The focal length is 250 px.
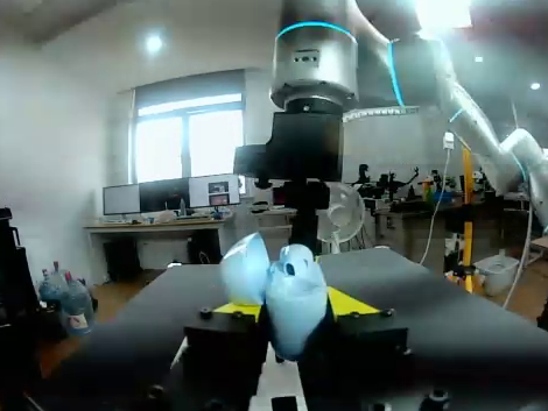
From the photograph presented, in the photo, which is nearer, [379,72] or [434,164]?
[379,72]

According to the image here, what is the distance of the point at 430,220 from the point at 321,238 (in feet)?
2.727

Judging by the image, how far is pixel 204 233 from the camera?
88.36 inches

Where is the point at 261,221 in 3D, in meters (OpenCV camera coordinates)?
(-0.118, 0.157, 2.357)

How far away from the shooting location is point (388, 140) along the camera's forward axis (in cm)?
272.5

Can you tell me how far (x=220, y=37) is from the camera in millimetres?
2051

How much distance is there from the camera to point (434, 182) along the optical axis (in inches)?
83.36

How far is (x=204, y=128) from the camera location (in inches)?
112.97

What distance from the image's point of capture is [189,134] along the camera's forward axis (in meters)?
2.869

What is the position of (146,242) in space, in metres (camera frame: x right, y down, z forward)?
(-1.619, 0.476, 2.780)

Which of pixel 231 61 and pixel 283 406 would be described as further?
pixel 231 61

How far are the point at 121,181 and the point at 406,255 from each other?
10.617 ft

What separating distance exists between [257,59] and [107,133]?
7.031 ft

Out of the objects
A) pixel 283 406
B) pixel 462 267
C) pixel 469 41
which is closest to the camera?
pixel 283 406

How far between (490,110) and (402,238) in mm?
3111

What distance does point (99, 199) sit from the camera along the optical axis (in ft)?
8.096

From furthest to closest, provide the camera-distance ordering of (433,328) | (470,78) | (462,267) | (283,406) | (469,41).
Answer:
(470,78)
(469,41)
(462,267)
(433,328)
(283,406)

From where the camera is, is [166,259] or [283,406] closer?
[283,406]

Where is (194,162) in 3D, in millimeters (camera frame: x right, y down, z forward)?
(-993, -524, 2893)

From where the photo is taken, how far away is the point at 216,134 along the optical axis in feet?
9.410

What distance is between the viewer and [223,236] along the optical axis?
2146mm

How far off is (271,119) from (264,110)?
14.7 cm

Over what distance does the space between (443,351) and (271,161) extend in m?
0.305
